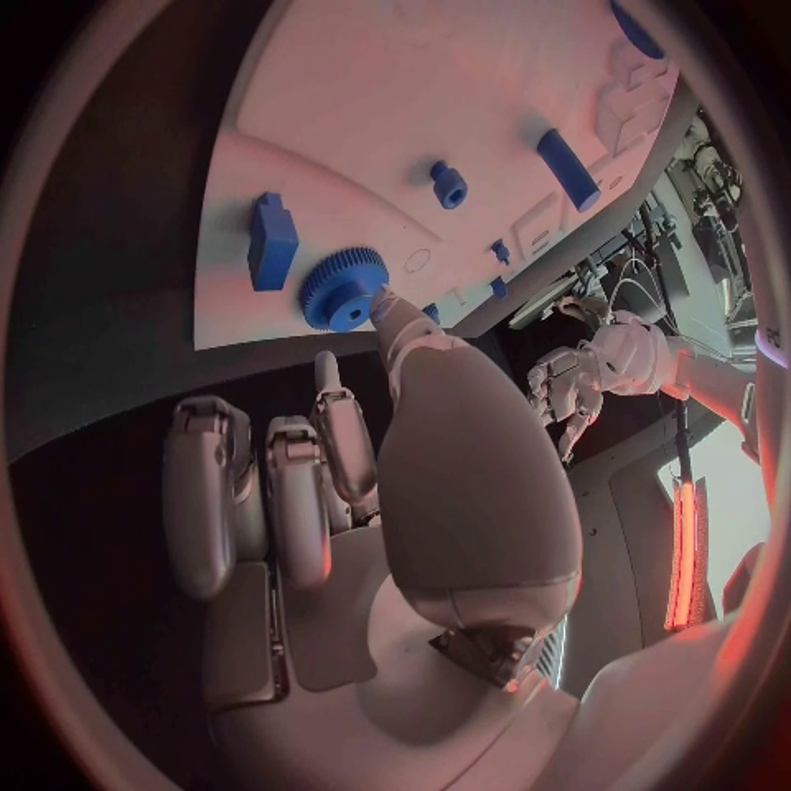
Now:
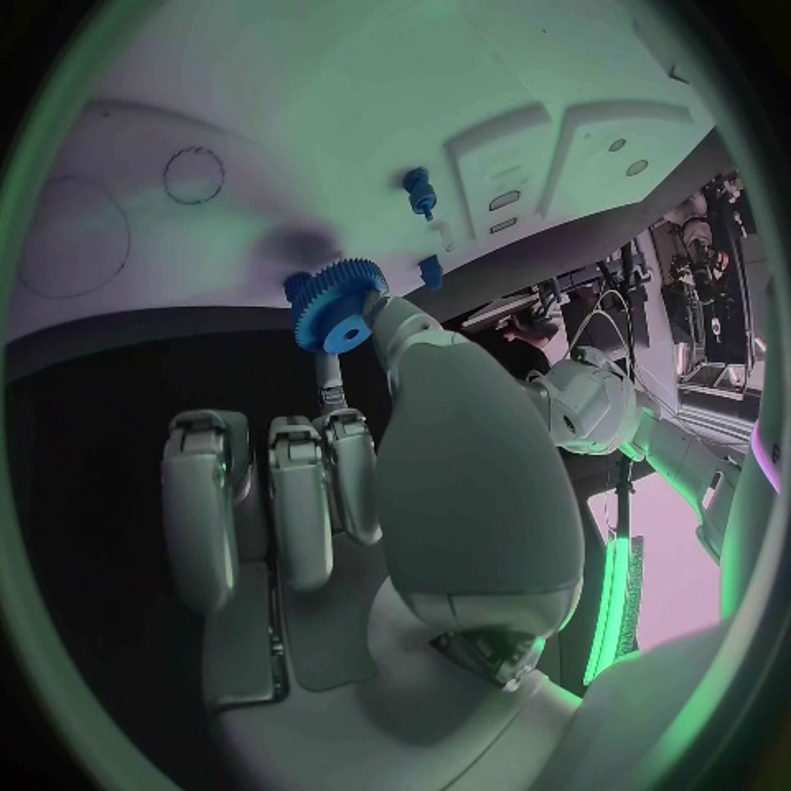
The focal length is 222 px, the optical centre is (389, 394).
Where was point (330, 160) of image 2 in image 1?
[466, 245]
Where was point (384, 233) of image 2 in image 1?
[478, 271]
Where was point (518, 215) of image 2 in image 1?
[548, 238]
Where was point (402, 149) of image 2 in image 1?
[494, 232]
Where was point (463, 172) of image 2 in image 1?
[520, 233]
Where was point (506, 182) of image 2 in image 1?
[540, 228]
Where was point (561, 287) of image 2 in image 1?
[595, 262]
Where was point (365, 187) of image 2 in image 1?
[475, 252]
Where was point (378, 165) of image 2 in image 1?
[483, 242]
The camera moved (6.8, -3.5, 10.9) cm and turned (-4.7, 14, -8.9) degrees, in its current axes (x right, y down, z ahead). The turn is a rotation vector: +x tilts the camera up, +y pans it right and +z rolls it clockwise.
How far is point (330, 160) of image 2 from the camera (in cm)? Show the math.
Same point in image 1: (466, 245)
Lens distortion: too large to triangulate
Depth ~ 7.3 cm
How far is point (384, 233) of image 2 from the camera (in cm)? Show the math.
Same point in image 1: (478, 271)
Lens distortion: too large to triangulate
Depth ~ 14.0 cm
